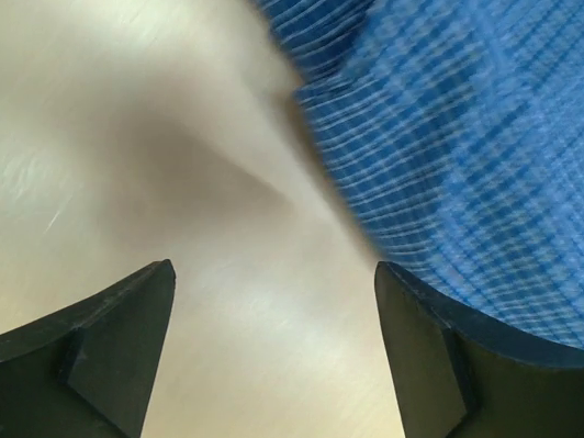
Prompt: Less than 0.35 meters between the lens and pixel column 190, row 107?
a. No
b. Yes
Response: b

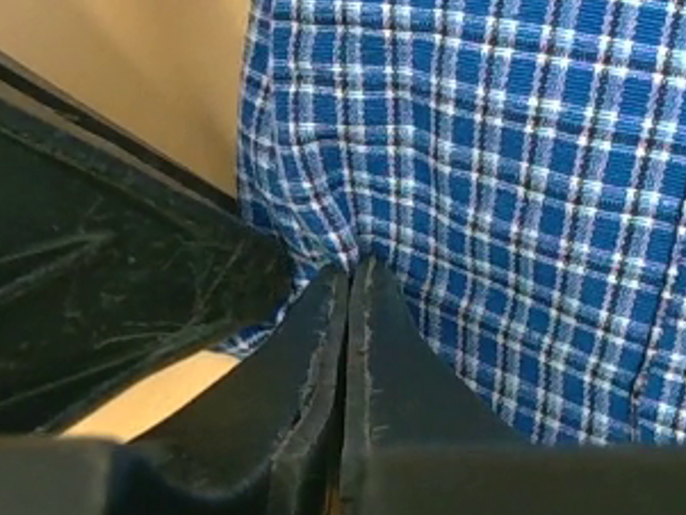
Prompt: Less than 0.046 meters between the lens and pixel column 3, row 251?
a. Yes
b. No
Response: b

